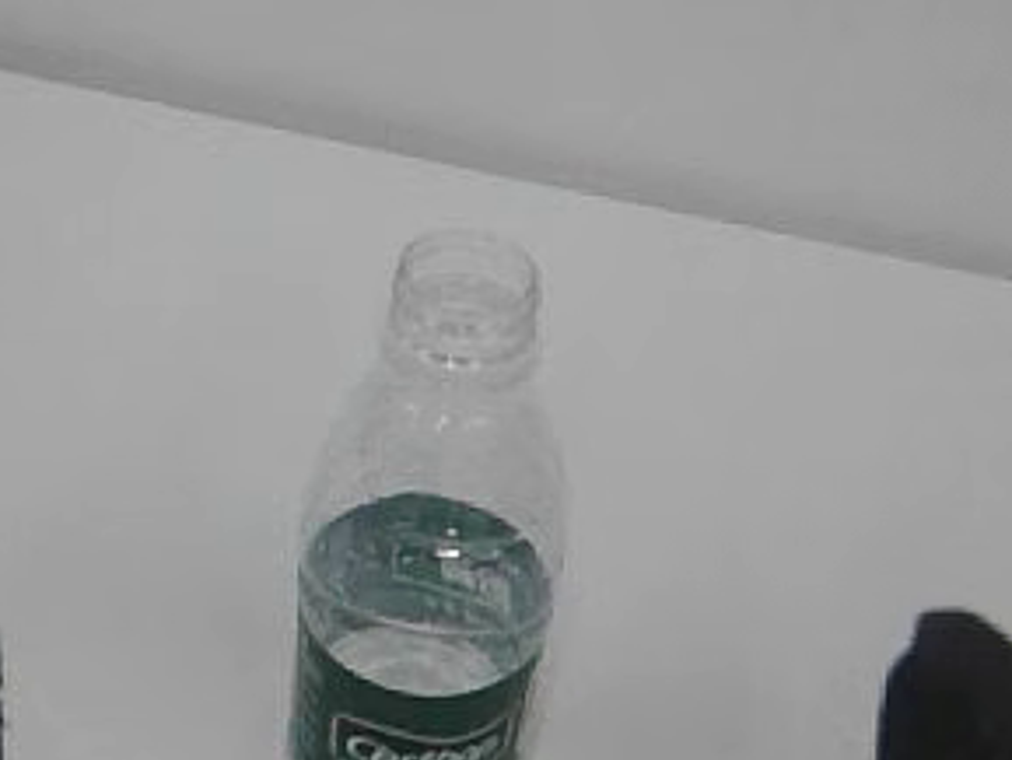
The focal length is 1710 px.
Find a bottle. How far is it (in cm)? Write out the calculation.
Pixel: (435, 495)
Edges: (303, 554), (562, 566)
Size in the image = sqrt((562 - 303)**2 + (566 - 554)**2) = 259 px
Real size ~ 5.7 cm
Distance = focal length * real size / size in the image = 1710 * 5.7 / 259 = 37.6 cm
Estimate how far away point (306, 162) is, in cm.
69.0
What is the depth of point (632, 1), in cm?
65.0
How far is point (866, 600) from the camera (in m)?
0.518
